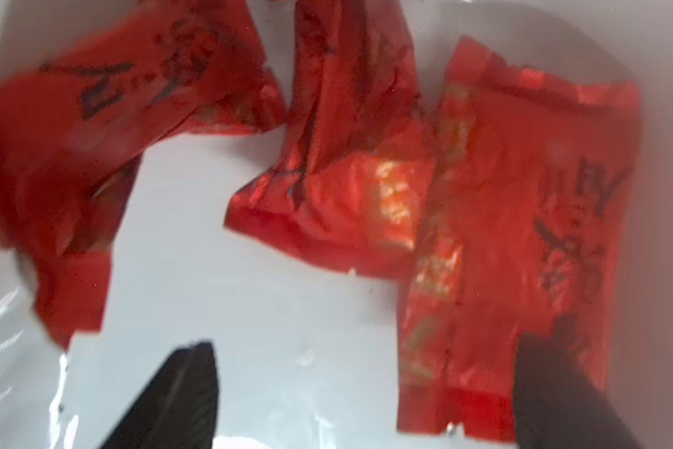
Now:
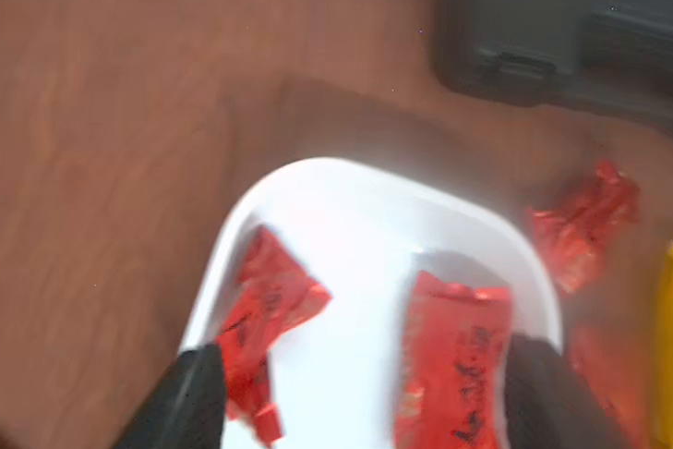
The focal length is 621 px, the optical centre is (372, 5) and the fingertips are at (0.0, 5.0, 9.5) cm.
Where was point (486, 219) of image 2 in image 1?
out of view
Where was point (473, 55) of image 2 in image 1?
out of view
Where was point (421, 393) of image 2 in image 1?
[459, 260]
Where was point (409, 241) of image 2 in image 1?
out of view
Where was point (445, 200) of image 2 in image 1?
out of view
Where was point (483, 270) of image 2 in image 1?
[591, 49]
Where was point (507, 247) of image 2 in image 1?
out of view
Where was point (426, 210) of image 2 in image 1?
out of view
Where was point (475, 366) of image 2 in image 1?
[578, 237]
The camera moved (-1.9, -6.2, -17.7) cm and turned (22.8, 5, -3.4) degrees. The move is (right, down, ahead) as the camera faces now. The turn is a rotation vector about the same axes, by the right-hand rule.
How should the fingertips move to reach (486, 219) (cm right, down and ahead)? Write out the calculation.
In image 1: out of view, so can't triangulate
Depth by eye ≈ 30.9 cm
Right of the camera ≈ 5.7 cm
Down from the camera ≈ 9.9 cm
From the fingertips = (right, down, depth) − fingertips = (5.7, 9.9, 30.9) − (0.0, 5.0, 9.5) = (5.7, 4.9, 21.4) cm
Between the fingers? no
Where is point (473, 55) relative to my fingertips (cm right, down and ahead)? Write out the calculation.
In image 1: out of view, so can't triangulate
Depth by eye ≈ 35.4 cm
Right of the camera ≈ 5.7 cm
Down from the camera ≈ 2.7 cm
From the fingertips = (right, down, depth) − fingertips = (5.7, 2.7, 35.4) − (0.0, 5.0, 9.5) = (5.7, -2.3, 25.9) cm
Between the fingers? no
